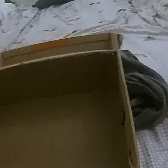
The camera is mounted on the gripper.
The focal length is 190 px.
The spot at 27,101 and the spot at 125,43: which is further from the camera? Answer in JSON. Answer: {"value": "spot at 125,43"}
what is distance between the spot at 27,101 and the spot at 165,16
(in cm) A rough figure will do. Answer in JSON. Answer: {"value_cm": 89}
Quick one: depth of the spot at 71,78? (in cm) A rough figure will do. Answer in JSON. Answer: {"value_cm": 35}
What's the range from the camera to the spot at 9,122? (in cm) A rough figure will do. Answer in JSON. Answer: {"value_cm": 37}
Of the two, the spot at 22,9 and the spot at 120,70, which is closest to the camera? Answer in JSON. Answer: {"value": "spot at 120,70"}
